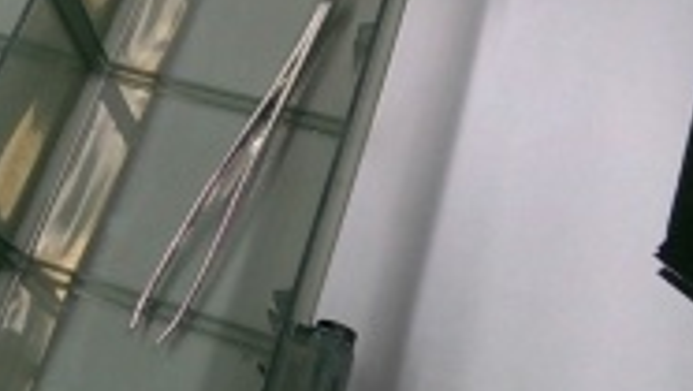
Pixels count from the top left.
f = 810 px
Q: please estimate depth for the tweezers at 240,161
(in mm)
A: roughly 174mm
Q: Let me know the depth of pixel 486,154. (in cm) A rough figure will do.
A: roughly 18cm
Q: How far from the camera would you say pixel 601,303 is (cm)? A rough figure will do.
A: roughly 17cm
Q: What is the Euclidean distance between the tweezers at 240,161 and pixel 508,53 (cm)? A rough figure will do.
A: roughly 6cm
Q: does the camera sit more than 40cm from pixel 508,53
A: nope
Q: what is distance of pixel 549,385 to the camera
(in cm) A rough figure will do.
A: roughly 16cm
